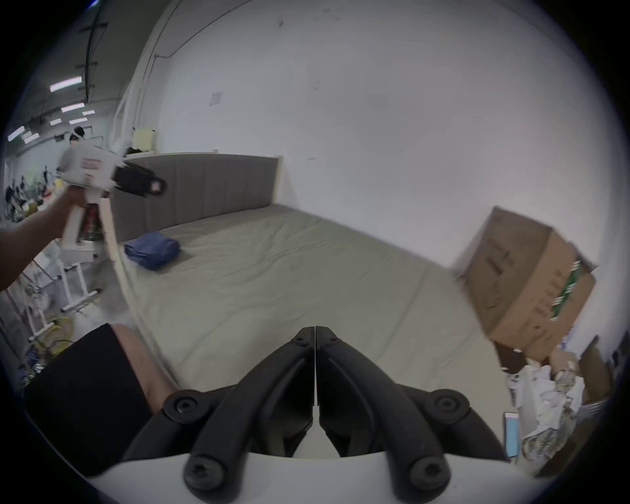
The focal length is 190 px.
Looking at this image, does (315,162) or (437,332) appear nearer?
(437,332)

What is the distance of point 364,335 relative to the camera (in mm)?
446

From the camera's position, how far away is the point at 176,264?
1.720 ft

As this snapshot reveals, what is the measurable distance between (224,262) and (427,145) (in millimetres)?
1211

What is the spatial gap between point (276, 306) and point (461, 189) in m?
1.159

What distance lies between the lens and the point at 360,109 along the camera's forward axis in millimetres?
949

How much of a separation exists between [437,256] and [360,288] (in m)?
0.745

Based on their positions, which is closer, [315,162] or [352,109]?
[352,109]

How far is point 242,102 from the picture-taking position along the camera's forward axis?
50.08 inches

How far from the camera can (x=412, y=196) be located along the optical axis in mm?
1004

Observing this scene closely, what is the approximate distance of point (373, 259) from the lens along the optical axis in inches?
34.52

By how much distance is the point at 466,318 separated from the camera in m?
0.579

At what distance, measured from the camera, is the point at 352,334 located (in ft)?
1.463

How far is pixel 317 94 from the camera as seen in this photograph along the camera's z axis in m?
1.020

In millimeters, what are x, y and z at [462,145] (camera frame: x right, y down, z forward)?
(867, -625, 742)

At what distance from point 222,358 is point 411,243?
115.9 centimetres

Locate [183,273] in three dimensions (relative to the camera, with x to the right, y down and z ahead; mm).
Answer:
(-419, 67, 500)

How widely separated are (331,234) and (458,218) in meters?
0.803

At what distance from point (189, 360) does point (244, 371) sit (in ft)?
0.389

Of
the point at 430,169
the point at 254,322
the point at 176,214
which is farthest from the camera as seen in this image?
the point at 430,169

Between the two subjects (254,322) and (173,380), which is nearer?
(173,380)

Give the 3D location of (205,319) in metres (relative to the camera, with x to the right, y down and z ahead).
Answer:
(-0.262, 0.162, 0.382)

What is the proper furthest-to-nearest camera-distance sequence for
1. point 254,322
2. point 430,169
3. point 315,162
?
point 315,162
point 430,169
point 254,322
